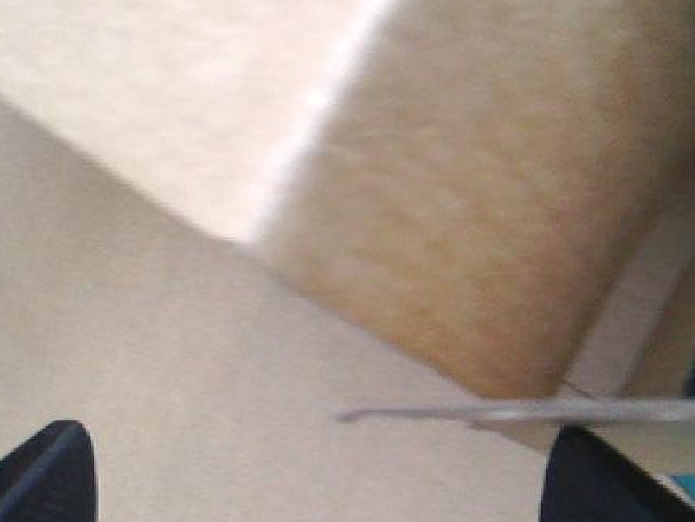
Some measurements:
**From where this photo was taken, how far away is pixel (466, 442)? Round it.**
Roughly 27 centimeters from the viewpoint.

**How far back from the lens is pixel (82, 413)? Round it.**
Approximately 35 centimeters.

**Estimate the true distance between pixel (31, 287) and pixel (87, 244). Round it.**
It's about 4 centimeters.

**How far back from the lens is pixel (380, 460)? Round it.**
About 28 centimeters from the camera.

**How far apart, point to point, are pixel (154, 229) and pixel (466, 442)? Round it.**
My estimate is 16 centimeters.

